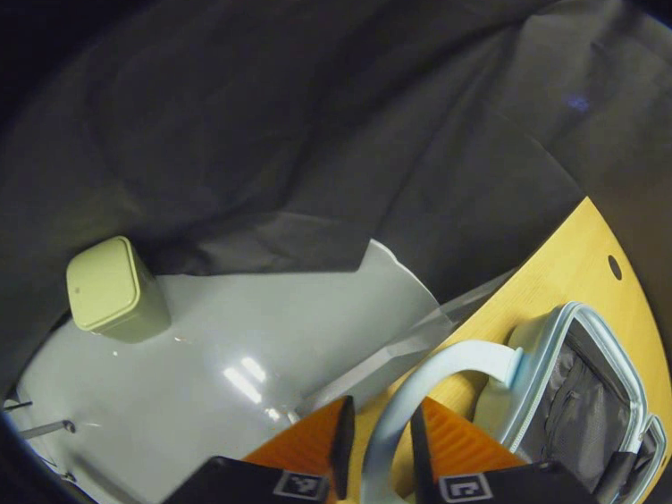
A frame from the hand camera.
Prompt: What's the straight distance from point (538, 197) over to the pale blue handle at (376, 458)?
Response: 69.1 centimeters

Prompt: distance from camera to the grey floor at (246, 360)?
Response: 80.4 centimeters

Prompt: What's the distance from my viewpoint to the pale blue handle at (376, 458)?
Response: 9.5 centimeters

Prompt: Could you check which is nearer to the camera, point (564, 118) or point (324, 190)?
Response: point (564, 118)

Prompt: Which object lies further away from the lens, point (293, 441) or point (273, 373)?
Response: point (273, 373)

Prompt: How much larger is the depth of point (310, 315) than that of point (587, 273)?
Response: 64.0 centimeters

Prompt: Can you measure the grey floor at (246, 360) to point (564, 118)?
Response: 110.4 centimeters

